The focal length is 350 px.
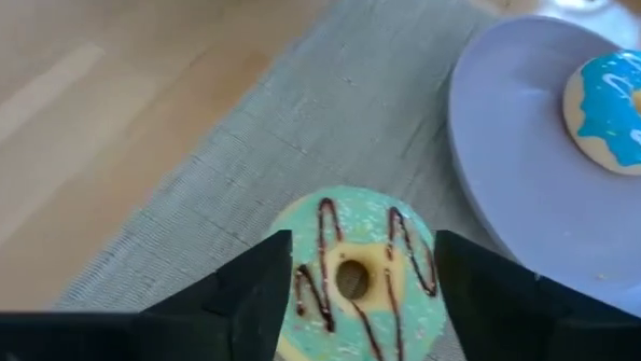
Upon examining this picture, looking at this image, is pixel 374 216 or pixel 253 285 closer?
pixel 253 285

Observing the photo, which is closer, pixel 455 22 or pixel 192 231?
pixel 192 231

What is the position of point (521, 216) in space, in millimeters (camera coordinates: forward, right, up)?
(190, 112, -20)

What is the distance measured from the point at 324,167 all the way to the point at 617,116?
178 mm

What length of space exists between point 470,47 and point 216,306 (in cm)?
21.1

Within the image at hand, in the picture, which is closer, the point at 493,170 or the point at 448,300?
the point at 448,300

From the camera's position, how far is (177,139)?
0.559 ft

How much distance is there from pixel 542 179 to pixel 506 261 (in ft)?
0.519

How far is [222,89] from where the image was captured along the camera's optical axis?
0.186m

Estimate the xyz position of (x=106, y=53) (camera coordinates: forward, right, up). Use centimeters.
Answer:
(17.9, -10.8, 6.4)

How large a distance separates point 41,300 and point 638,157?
0.311m

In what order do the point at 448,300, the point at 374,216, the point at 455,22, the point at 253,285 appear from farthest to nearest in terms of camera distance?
the point at 455,22
the point at 374,216
the point at 448,300
the point at 253,285

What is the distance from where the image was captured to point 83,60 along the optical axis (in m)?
0.175

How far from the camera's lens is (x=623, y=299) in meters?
0.176

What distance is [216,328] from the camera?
0.173 feet

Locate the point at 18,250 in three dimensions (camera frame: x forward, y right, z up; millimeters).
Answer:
(139, -119, -28)

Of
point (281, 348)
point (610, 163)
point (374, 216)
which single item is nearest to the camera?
point (281, 348)

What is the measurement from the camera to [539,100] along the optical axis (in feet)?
0.759

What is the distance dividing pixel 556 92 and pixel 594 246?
10.9 centimetres

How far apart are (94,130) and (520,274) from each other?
0.585 feet

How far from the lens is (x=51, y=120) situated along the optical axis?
0.161 metres

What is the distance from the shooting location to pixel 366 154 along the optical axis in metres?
0.190

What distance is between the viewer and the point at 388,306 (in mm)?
134
